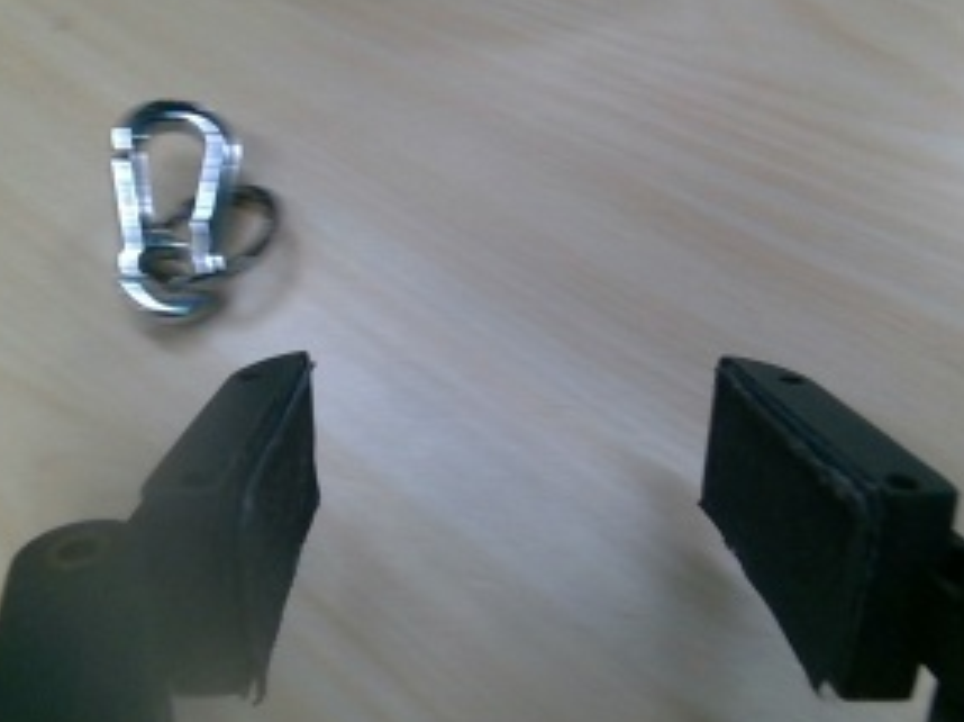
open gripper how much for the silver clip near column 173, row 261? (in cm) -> I'd say 3.2 cm.
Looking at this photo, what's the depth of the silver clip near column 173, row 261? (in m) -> It's about 0.154 m away.
